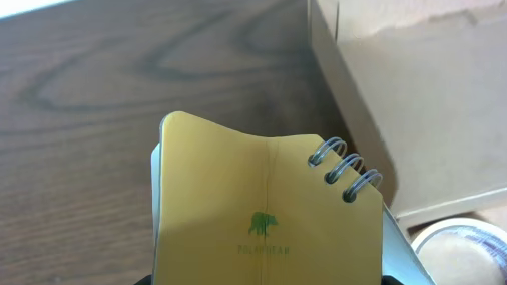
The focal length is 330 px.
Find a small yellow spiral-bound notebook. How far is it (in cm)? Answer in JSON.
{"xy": [268, 208], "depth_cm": 8.8}
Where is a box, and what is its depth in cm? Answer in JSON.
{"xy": [455, 71], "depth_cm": 20.0}
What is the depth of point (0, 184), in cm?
27.7
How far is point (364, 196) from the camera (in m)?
0.089
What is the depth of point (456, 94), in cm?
19.1
